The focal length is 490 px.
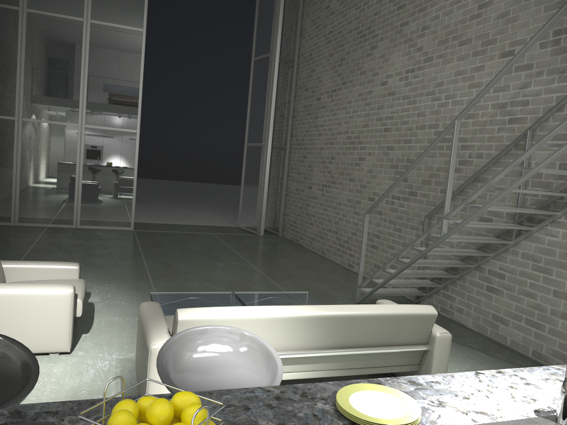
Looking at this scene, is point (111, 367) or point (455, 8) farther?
point (455, 8)

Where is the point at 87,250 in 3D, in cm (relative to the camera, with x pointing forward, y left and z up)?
(765, 306, -60)

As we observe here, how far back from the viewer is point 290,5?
11.0 meters

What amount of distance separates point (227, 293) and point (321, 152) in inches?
197

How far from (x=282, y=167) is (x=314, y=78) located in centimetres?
218

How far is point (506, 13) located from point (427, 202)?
90.7 inches

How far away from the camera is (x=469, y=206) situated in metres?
4.27

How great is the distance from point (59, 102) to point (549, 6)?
822 centimetres

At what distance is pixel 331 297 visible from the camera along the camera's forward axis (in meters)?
6.20

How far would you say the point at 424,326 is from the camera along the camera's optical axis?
342 cm

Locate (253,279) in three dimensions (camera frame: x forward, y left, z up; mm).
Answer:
(6792, 417, -923)

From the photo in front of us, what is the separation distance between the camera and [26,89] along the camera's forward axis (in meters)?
9.10

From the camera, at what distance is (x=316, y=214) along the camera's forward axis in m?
9.44

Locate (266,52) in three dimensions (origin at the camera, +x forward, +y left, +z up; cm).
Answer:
(1088, 39, 355)

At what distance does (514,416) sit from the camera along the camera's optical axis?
132 cm

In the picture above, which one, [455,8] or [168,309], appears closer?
[168,309]

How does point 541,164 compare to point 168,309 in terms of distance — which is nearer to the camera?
point 541,164

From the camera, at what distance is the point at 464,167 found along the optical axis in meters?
5.62

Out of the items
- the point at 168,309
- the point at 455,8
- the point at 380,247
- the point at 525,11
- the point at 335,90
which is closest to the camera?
the point at 168,309

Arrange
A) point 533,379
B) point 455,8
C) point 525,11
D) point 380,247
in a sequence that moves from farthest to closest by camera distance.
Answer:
point 380,247 → point 455,8 → point 525,11 → point 533,379

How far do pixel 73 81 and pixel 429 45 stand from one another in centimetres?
660

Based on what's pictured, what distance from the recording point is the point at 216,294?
4.89 meters

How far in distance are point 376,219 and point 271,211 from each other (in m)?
4.47
